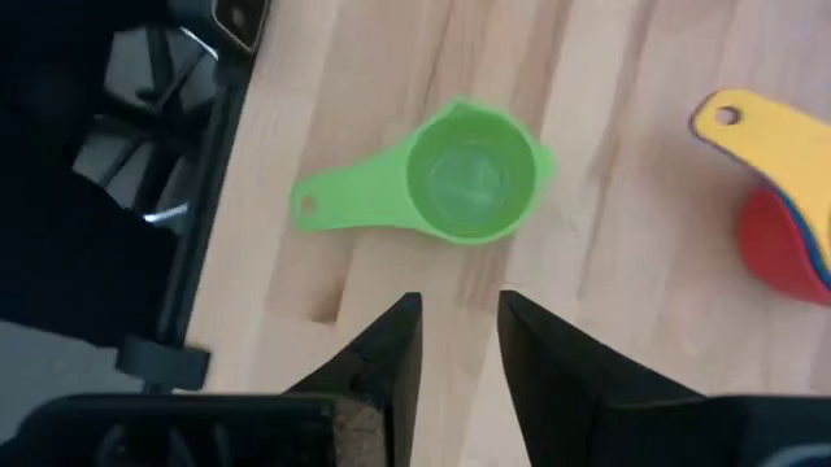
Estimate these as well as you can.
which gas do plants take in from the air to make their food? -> carbon dioxide
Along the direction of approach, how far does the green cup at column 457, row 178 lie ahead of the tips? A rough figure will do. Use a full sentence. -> The forward distance from the fingertips along the tool axis to the green cup at column 457, row 178 is 15 centimeters.
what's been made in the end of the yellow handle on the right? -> a round hole
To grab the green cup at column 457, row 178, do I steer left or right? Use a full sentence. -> For alignment with the green cup at column 457, row 178, the direction of travel is right.
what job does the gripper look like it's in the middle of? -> probably picking up or stacking measuring cups
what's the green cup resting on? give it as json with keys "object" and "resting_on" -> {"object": "green cup", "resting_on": "wooden tabletop"}
